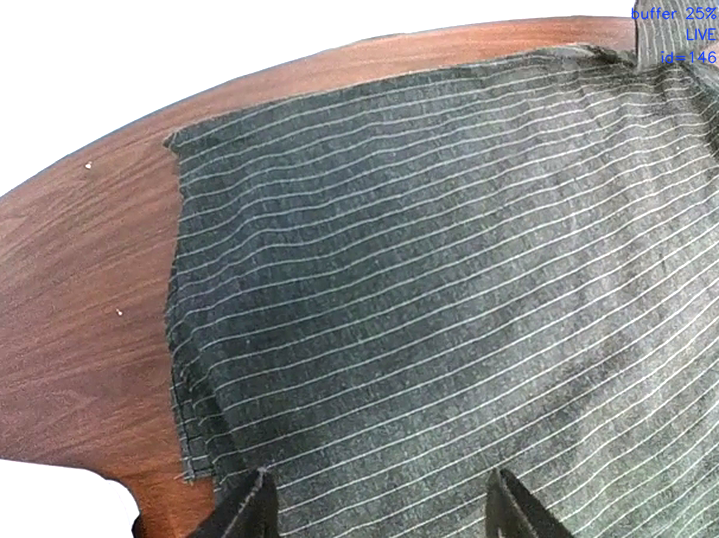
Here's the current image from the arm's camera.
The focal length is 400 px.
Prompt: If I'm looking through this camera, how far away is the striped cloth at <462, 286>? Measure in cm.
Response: The striped cloth at <462, 286> has a depth from the camera of 23.0cm.

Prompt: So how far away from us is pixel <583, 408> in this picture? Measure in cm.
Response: From the lens, pixel <583, 408> is about 19.6cm away.

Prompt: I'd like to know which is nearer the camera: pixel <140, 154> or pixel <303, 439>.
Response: In the depth comparison of pixel <140, 154> and pixel <303, 439>, the closer one is pixel <303, 439>.

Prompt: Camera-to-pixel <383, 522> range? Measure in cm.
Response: Along the camera's viewing axis, pixel <383, 522> is 18.0cm out.

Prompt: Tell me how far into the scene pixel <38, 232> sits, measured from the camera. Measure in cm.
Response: Pixel <38, 232> appears at a camera distance of 27.8cm.

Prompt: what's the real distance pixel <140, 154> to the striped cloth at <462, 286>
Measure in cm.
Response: The actual distance between pixel <140, 154> and the striped cloth at <462, 286> is close to 27.7cm.

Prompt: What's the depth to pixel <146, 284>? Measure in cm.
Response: Measured from the camera, pixel <146, 284> is 24.8cm away.

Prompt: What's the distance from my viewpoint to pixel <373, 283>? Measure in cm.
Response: The depth of pixel <373, 283> is 23.0cm.

